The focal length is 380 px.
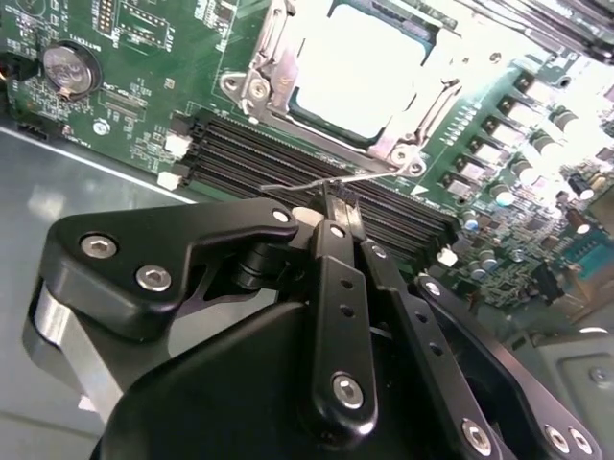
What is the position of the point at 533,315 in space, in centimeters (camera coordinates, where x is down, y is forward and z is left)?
(5.3, 22.6, -13.7)

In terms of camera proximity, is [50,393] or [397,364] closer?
[397,364]

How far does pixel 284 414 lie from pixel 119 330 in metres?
0.034

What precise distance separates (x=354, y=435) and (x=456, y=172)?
15.1cm

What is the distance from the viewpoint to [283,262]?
0.369ft

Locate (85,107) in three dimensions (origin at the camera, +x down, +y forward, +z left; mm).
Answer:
(-56, 178, 104)

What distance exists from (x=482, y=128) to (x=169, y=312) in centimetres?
15.6

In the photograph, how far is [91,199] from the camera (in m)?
0.175

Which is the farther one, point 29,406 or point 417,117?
point 417,117

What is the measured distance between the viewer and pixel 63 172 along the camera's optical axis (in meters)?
0.178

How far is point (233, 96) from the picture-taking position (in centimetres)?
16.8

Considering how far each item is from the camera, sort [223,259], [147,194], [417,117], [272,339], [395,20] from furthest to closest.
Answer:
1. [147,194]
2. [417,117]
3. [395,20]
4. [223,259]
5. [272,339]

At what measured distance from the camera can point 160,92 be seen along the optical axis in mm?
170

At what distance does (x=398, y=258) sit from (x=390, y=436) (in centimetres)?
15.5

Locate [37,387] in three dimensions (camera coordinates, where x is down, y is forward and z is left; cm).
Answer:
(4.9, 11.4, 8.1)

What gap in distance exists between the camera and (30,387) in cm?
11.3

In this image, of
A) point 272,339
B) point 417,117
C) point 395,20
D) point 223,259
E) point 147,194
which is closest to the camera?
point 272,339

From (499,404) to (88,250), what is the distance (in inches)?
3.89

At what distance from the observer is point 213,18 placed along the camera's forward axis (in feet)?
0.492

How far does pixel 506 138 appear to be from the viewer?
0.537 feet

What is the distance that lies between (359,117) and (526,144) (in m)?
0.079

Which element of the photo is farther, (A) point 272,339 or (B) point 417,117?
(B) point 417,117

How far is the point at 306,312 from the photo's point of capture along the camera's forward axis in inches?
3.44
